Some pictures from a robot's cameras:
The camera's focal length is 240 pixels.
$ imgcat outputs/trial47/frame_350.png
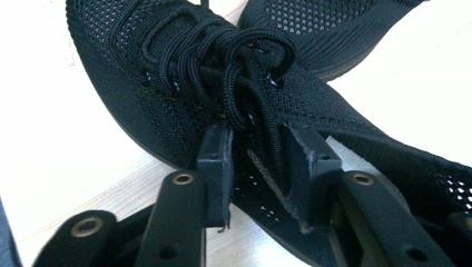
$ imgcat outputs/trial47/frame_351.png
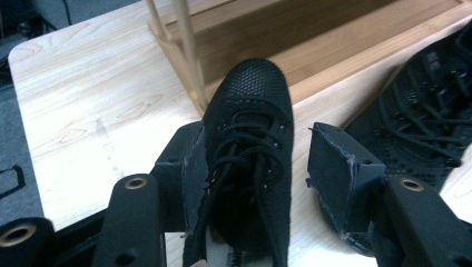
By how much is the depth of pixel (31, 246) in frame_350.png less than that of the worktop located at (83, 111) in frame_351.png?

0.133 m

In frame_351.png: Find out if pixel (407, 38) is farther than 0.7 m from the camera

nope

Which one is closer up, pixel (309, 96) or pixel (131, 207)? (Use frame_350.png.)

pixel (309, 96)

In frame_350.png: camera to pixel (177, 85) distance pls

around 0.149 m

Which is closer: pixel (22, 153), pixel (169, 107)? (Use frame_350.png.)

pixel (169, 107)

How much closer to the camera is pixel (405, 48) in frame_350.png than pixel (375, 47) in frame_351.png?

0.120 m

